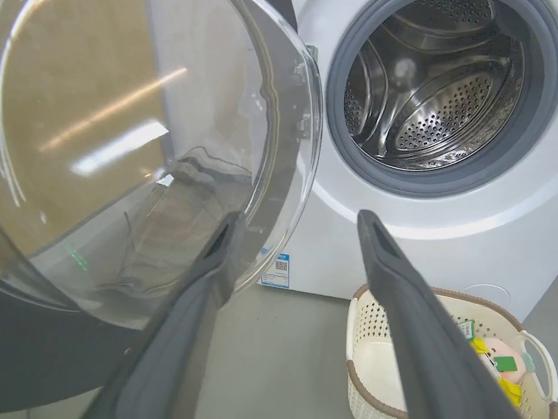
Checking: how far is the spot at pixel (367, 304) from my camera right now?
0.533 m.
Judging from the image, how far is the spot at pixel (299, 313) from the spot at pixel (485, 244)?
0.417 m.
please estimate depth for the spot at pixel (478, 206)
0.467 m.
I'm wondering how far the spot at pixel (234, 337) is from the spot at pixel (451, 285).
0.470 m.
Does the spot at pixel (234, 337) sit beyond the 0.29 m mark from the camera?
Yes.
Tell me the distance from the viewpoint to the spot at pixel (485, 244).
0.483 m.
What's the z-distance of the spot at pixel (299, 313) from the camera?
0.666 m.
